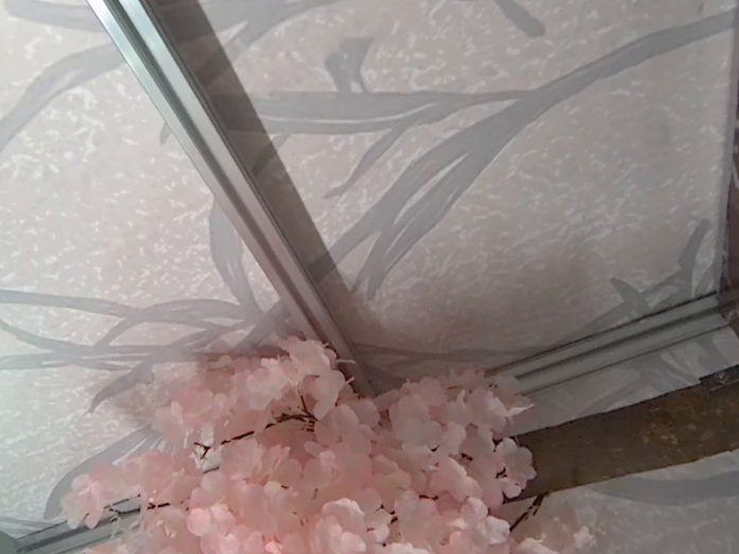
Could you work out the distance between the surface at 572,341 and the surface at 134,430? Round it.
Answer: about 53cm
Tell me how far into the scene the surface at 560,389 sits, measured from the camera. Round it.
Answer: about 92cm
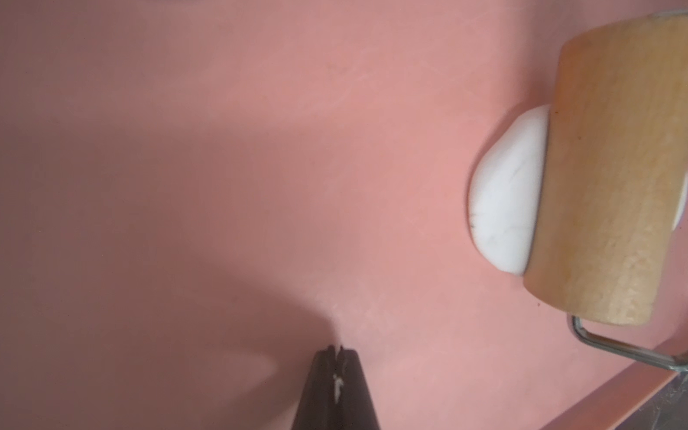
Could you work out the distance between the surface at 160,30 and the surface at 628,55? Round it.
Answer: about 14cm
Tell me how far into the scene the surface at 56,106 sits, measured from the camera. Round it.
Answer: about 6cm
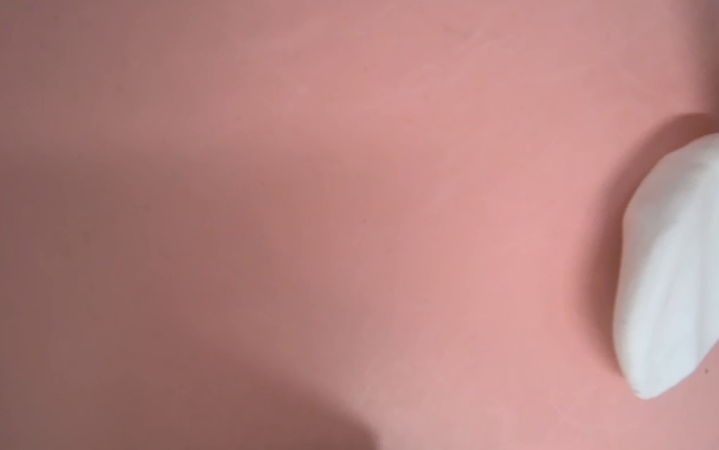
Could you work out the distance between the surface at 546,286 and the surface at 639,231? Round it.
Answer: about 3cm
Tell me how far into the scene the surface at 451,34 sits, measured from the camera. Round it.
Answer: about 9cm
